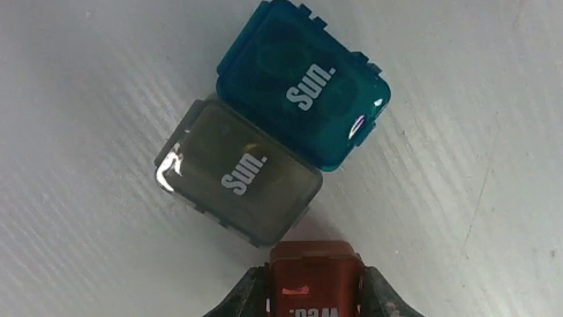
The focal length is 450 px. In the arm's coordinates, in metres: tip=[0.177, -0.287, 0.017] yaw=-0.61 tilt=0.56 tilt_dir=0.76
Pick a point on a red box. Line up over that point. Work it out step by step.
Red box: pixel (315, 274)
Going straight down, the gripper lands at: (313, 275)
Gap right in the image ~ -0.001 m
Gap up in the image ~ 0.008 m
Image right, in the arm's axes = (cos(yaw), sin(yaw)) = (cos(-0.61), sin(-0.61)) = (0.820, -0.573)
Image up, in the arm's axes = (-sin(yaw), cos(yaw)) = (0.573, 0.820)
Move = gap right * image right + gap up * image up = -0.001 * (0.820, -0.573) + 0.008 * (0.573, 0.820) = (0.004, 0.007) m
New position = tip + move = (0.177, -0.287) + (0.004, 0.007) = (0.181, -0.280) m
Length of the move = sqrt(0.004**2 + 0.007**2) = 0.008 m
Lined up to begin with (within 0.02 m)? 0.008 < 0.02, so yes
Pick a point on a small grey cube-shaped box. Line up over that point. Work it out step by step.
Small grey cube-shaped box: pixel (240, 178)
Going straight down, the gripper lands at: (313, 275)
Gap right in the image ~ -0.021 m
Gap up in the image ~ 0.038 m
Image right, in the arm's axes = (cos(yaw), sin(yaw)) = (cos(-0.61), sin(-0.61)) = (0.820, -0.573)
Image up, in the arm's axes = (-sin(yaw), cos(yaw)) = (0.573, 0.820)
Move = gap right * image right + gap up * image up = -0.021 * (0.820, -0.573) + 0.038 * (0.573, 0.820) = (0.005, 0.043) m
New position = tip + move = (0.177, -0.287) + (0.005, 0.043) = (0.182, -0.244) m
Length of the move = sqrt(0.005**2 + 0.043**2) = 0.043 m
Lined up to begin with (within 0.02 m)? 0.043 >= 0.02, so no
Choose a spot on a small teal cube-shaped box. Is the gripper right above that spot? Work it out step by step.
Small teal cube-shaped box: pixel (315, 93)
Going straight down, the gripper lands at: (313, 275)
Gap right in the image ~ -0.001 m
Gap up in the image ~ 0.059 m
Image right, in the arm's axes = (cos(yaw), sin(yaw)) = (cos(-0.61), sin(-0.61)) = (0.820, -0.573)
Image up, in the arm's axes = (-sin(yaw), cos(yaw)) = (0.573, 0.820)
Move = gap right * image right + gap up * image up = -0.001 * (0.820, -0.573) + 0.059 * (0.573, 0.820) = (0.033, 0.049) m
New position = tip + move = (0.177, -0.287) + (0.033, 0.049) = (0.210, -0.238) m
Length of the move = sqrt(0.033**2 + 0.049**2) = 0.059 m
Lined up (within 0.02 m)? 0.059 >= 0.02, so no
